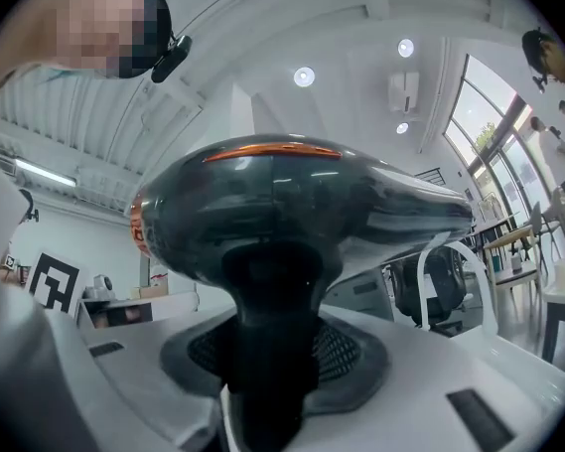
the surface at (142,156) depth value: 60 in
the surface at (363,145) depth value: 225 in
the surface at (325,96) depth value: 151 in
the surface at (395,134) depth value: 196 in
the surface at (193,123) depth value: 48 in
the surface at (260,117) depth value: 172 in
